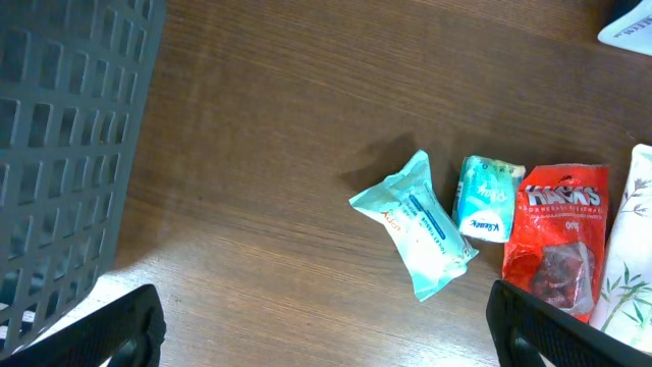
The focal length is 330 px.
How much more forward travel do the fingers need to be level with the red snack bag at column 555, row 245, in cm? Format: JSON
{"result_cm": 17.8}
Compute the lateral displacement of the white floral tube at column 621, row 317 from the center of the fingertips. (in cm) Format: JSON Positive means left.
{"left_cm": -27.6}
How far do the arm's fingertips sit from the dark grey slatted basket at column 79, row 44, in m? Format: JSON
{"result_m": 0.233}
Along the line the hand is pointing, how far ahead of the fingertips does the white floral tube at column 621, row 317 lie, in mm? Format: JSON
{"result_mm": 151}
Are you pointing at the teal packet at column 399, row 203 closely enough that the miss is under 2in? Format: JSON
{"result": false}
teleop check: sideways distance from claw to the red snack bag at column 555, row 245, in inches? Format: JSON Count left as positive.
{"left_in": -8.4}
